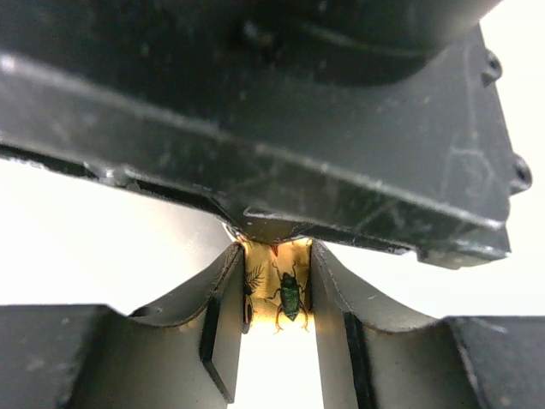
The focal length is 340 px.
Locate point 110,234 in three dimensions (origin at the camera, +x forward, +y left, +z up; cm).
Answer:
(15.4, 7.4, -1.4)

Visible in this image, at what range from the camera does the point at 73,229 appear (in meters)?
0.154

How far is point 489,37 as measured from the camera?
0.436 ft

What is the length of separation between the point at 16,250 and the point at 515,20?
0.239 meters

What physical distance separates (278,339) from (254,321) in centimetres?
3.2

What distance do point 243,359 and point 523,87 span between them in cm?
17.4

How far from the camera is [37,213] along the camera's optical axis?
153mm

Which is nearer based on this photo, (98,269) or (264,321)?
(264,321)

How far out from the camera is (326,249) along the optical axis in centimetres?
13.1

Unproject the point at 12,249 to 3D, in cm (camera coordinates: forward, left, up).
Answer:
(15.7, 12.2, -2.1)

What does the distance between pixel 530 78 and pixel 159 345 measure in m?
0.167

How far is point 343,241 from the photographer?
0.091m

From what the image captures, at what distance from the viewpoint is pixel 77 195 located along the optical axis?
0.151 metres

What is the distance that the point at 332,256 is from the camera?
0.400 ft

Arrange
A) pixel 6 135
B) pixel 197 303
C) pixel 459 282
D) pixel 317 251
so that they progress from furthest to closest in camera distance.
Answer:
pixel 459 282 > pixel 317 251 > pixel 197 303 > pixel 6 135

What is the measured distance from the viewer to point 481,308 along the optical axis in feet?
0.509

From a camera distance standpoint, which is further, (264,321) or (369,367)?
(264,321)

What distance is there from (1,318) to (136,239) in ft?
0.410

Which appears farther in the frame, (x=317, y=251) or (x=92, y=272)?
(x=92, y=272)

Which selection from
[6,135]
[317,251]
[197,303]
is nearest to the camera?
[6,135]

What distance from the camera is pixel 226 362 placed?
9.7cm

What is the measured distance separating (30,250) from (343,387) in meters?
0.155

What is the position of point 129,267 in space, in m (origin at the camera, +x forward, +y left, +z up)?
(0.157, 0.067, -0.030)
